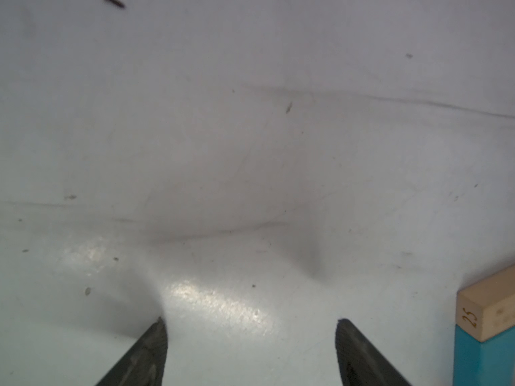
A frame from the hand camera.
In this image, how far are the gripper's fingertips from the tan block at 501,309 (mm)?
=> 149
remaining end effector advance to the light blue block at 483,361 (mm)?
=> 18
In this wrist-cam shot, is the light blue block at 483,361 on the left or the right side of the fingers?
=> right
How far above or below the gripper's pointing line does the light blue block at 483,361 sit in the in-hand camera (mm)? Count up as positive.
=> -55
